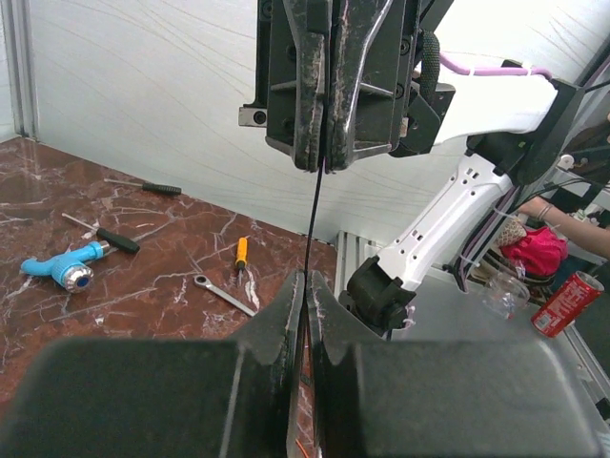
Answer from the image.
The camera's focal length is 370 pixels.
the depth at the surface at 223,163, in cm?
around 80.4 cm
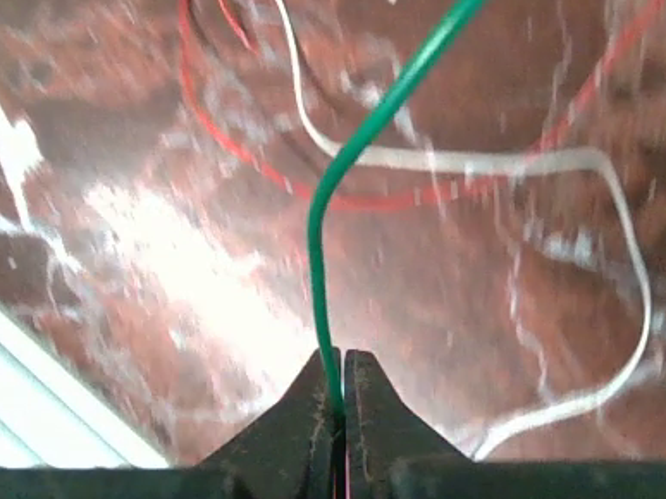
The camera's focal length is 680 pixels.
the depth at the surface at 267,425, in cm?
around 9.5 cm
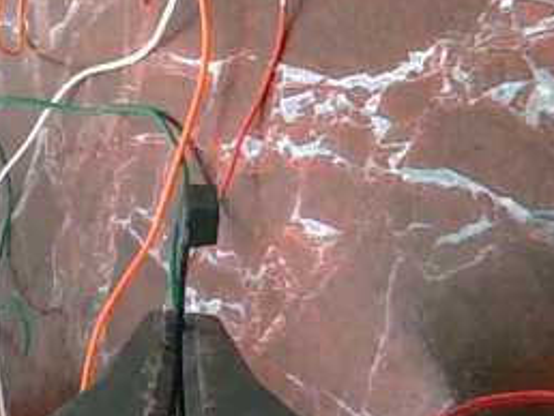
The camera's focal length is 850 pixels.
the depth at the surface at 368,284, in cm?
around 16.6 cm
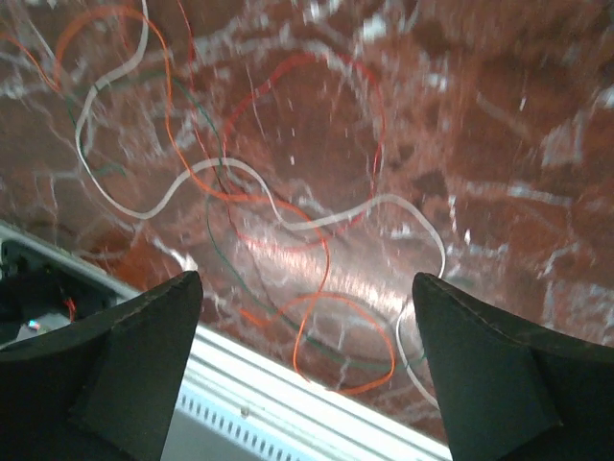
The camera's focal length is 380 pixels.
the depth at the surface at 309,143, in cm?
around 33.0 cm
